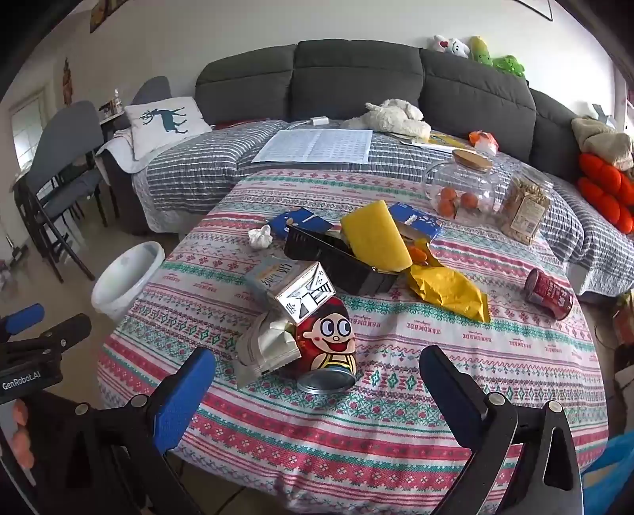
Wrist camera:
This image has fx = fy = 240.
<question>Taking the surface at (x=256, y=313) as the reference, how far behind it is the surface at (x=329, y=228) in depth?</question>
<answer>about 8.6 cm</answer>
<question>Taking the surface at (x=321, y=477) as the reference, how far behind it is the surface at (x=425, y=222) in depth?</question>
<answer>about 20.9 cm</answer>
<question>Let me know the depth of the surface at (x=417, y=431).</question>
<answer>about 17.2 cm</answer>
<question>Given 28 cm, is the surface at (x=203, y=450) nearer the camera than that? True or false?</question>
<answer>true</answer>
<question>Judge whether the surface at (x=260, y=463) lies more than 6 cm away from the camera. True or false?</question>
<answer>true</answer>
